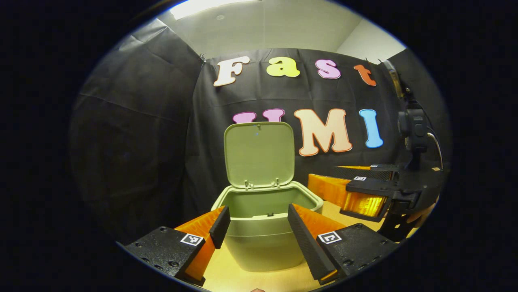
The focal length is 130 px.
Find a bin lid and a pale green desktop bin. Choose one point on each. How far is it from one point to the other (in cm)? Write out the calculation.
Bin lid: at (260, 145), depth ≈ 34.7 cm
Pale green desktop bin: at (260, 195), depth ≈ 35.3 cm
Gap across the image ≈ 16.4 cm
Depth gap = 35.3 - 34.7 = 0.6 cm
Distance = √(gap across the image² + depth gap²) = √(16.4² + 0.6²) = 16.4 cm
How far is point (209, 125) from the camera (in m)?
0.81
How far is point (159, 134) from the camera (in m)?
0.49
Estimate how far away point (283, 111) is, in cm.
71.4
